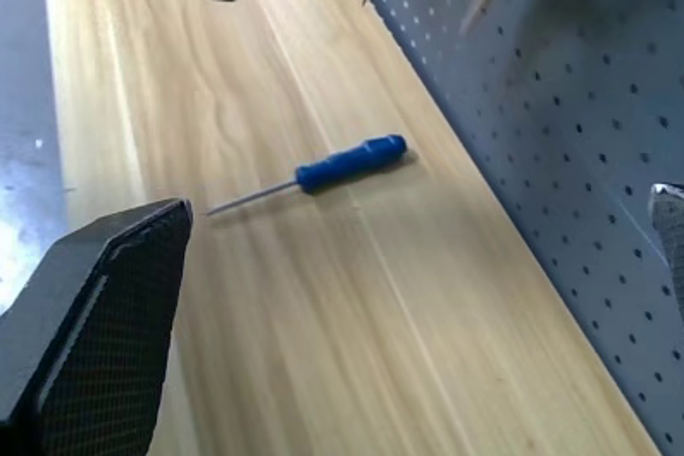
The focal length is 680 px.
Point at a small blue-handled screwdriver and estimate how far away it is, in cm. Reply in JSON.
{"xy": [379, 152], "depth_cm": 50.1}
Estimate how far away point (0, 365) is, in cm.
6.2
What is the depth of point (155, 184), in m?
0.48
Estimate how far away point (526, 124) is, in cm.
45.3
